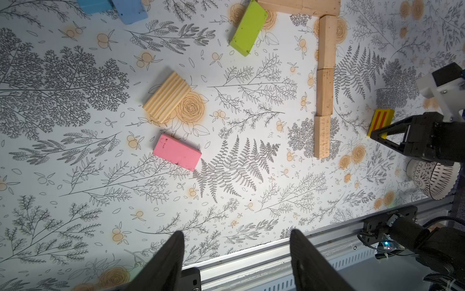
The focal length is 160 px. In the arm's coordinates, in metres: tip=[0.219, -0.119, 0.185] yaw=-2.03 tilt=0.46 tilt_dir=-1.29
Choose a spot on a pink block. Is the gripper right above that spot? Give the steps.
Pink block: at (170, 149)
Spot straight below the gripper: (198, 163)
Gap right in the picture ≈ -0.037 m
Gap up in the picture ≈ 0.022 m
Picture right, in the arm's axes = (cos(yaw), sin(yaw)) = (cos(-2.03), sin(-2.03)) = (-0.443, -0.896)
Picture up, in the arm's axes = (-sin(yaw), cos(yaw)) = (0.896, -0.443)
Move = gap right × picture right + gap up × picture up = -0.037 × (-0.443, -0.896) + 0.022 × (0.896, -0.443) = (0.036, 0.023) m
New position = tip + move = (0.219, -0.119) + (0.036, 0.023) = (0.255, -0.096) m
Length of the move = √(0.036² + 0.023²) = 0.043 m
Lined up (within 0.02 m)? 0.043 ≥ 0.02, so no
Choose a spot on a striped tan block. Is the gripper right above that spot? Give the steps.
Striped tan block: at (160, 105)
Spot straight below the gripper: (198, 163)
Gap right in the picture ≈ -0.046 m
Gap up in the picture ≈ 0.077 m
Picture right, in the arm's axes = (cos(yaw), sin(yaw)) = (cos(-2.03), sin(-2.03)) = (-0.443, -0.896)
Picture up, in the arm's axes = (-sin(yaw), cos(yaw)) = (0.896, -0.443)
Move = gap right × picture right + gap up × picture up = -0.046 × (-0.443, -0.896) + 0.077 × (0.896, -0.443) = (0.089, 0.007) m
New position = tip + move = (0.219, -0.119) + (0.089, 0.007) = (0.308, -0.112) m
Length of the move = √(0.089² + 0.007²) = 0.089 m
Lined up (within 0.02 m)? 0.089 ≥ 0.02, so no
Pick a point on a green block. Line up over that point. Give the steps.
Green block: at (255, 14)
Spot straight below the gripper: (198, 163)
Gap right in the picture ≈ 0.084 m
Gap up in the picture ≈ 0.195 m
Picture right, in the arm's axes = (cos(yaw), sin(yaw)) = (cos(-2.03), sin(-2.03)) = (-0.443, -0.896)
Picture up, in the arm's axes = (-sin(yaw), cos(yaw)) = (0.896, -0.443)
Move = gap right × picture right + gap up × picture up = 0.084 × (-0.443, -0.896) + 0.195 × (0.896, -0.443) = (0.138, -0.162) m
New position = tip + move = (0.219, -0.119) + (0.138, -0.162) = (0.357, -0.281) m
Length of the move = √(0.138² + (-0.162)²) = 0.213 m
Lined up to begin with (within 0.02 m)? 0.213 ≥ 0.02, so no
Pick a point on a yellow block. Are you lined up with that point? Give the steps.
Yellow block: at (383, 115)
Spot straight below the gripper: (198, 163)
Gap right in the picture ≈ 0.377 m
Gap up in the picture ≈ 0.064 m
Picture right, in the arm's axes = (cos(yaw), sin(yaw)) = (cos(-2.03), sin(-2.03)) = (-0.443, -0.896)
Picture up, in the arm's axes = (-sin(yaw), cos(yaw)) = (0.896, -0.443)
Move = gap right × picture right + gap up × picture up = 0.377 × (-0.443, -0.896) + 0.064 × (0.896, -0.443) = (-0.110, -0.366) m
New position = tip + move = (0.219, -0.119) + (-0.110, -0.366) = (0.109, -0.485) m
Length of the move = √((-0.110)² + (-0.366)²) = 0.382 m
Lined up (within 0.02 m)? 0.382 ≥ 0.02, so no
